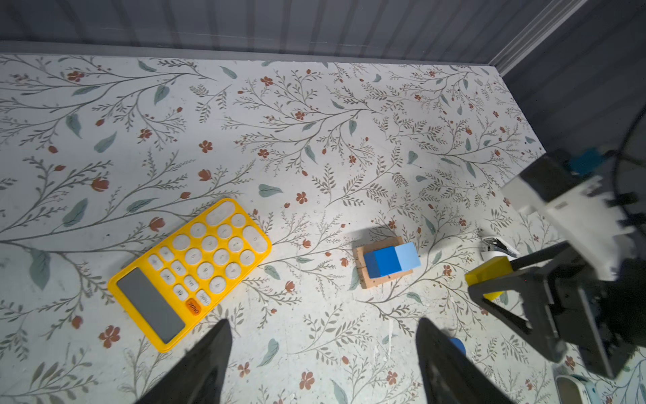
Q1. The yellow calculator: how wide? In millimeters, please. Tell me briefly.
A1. Around 86 mm, I'd say.

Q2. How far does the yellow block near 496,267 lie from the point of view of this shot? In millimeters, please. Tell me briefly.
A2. It's 256 mm away.

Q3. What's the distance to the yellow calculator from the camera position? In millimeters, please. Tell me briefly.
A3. 231 mm.

